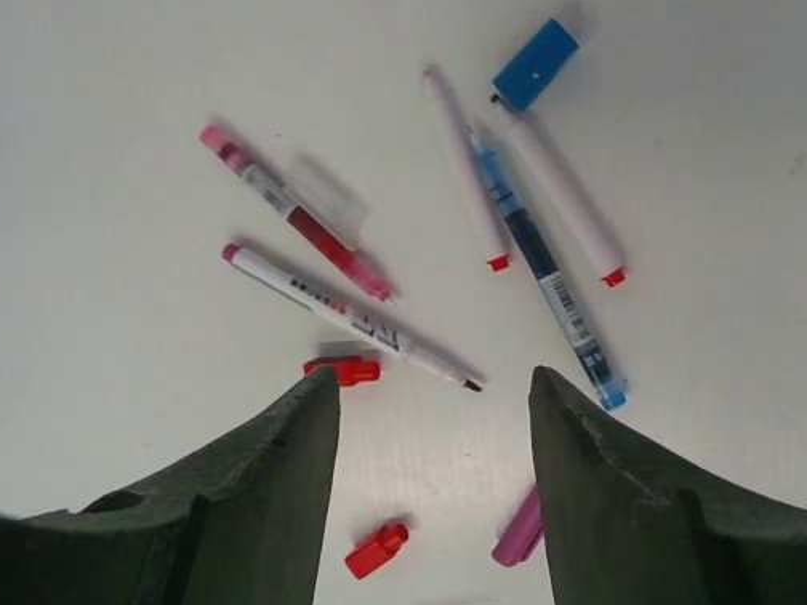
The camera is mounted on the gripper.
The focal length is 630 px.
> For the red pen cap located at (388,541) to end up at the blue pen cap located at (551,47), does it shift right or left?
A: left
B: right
B
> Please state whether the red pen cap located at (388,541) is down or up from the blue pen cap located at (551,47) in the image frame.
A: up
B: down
B
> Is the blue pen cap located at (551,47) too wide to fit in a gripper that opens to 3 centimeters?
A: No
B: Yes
A
